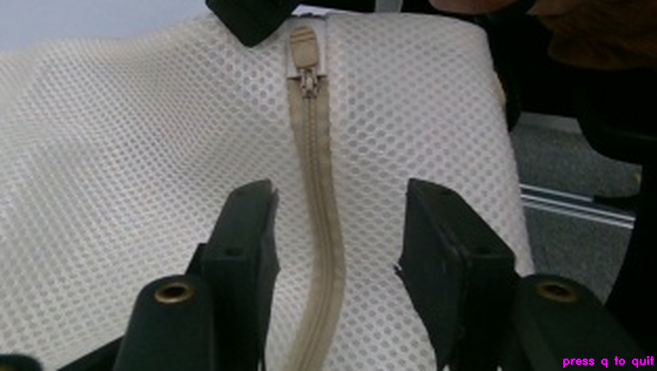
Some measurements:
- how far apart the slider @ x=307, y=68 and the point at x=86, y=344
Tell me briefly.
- Straight-line distance, the slider @ x=307, y=68 to the point at x=86, y=344: 129 mm.
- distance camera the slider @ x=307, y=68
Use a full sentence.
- The image puts the slider @ x=307, y=68 at a depth of 170 mm.
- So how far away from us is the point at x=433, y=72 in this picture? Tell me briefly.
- The point at x=433, y=72 is at a depth of 174 mm.
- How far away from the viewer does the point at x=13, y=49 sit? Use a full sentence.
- The camera sees the point at x=13, y=49 at a depth of 278 mm.
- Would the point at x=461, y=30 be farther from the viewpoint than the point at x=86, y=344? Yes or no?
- Yes
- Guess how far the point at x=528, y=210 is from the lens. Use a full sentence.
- The distance from the camera to the point at x=528, y=210 is 1199 mm.
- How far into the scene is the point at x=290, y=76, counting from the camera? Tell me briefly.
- The point at x=290, y=76 sits 172 mm from the camera.
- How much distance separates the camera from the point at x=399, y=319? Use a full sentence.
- In this image, the depth of the point at x=399, y=319 is roughly 163 mm.
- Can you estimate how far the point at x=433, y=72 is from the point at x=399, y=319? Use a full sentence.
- The segment joining the point at x=399, y=319 and the point at x=433, y=72 has a length of 92 mm.
